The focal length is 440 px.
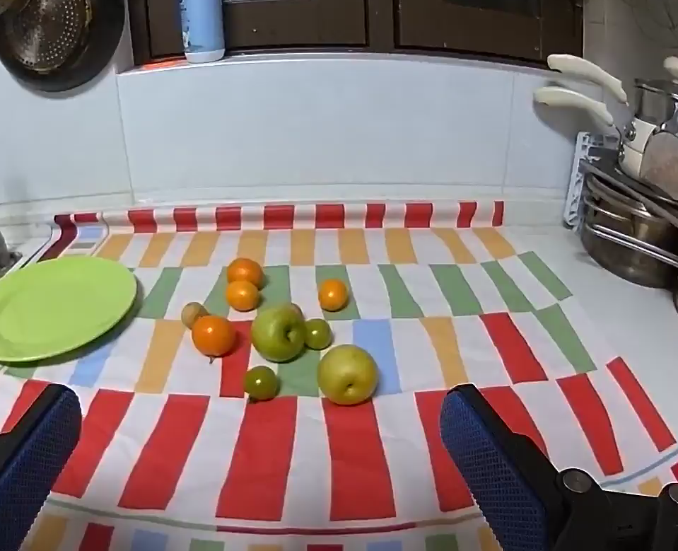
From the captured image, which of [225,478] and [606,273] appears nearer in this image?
[225,478]

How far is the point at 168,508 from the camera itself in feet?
0.816

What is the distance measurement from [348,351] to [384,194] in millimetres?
365

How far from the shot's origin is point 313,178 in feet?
2.072

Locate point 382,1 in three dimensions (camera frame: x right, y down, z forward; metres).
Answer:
(0.082, -0.409, 0.566)

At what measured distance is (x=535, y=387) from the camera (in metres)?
0.368

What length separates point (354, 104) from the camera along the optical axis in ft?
1.905

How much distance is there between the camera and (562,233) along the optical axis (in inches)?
26.26

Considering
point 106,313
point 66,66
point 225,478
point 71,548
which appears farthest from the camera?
point 66,66

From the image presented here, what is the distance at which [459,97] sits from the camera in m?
0.588

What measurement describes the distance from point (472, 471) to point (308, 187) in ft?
1.885

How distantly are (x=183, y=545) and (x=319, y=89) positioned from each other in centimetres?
55.2

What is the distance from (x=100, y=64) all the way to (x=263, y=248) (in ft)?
1.165

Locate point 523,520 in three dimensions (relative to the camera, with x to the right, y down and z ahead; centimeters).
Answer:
(3.9, 4.8, 7.1)

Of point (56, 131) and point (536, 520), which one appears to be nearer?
point (536, 520)

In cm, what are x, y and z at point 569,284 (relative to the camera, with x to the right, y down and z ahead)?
(31.4, 1.5, 53.3)

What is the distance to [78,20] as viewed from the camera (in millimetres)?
428

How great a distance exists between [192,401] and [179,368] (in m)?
0.047

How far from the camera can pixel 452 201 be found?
2.135 feet

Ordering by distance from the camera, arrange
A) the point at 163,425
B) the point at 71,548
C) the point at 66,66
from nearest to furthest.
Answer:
1. the point at 71,548
2. the point at 163,425
3. the point at 66,66

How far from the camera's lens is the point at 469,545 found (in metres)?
0.238

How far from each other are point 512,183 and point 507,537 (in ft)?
2.196

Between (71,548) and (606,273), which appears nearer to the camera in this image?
(71,548)
